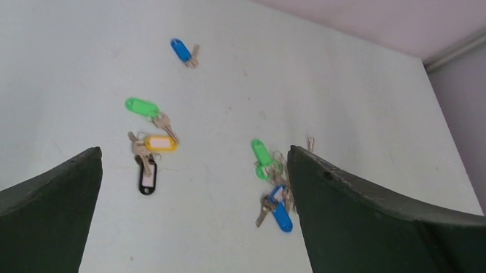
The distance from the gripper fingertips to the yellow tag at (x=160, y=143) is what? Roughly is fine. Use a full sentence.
Measured from the fingertips, the yellow tag at (x=160, y=143) is 0.30 m away.
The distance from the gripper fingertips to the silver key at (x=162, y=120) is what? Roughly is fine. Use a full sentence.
Measured from the fingertips, the silver key at (x=162, y=120) is 0.32 m away.
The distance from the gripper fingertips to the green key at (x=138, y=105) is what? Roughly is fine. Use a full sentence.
Measured from the fingertips, the green key at (x=138, y=105) is 0.32 m away.
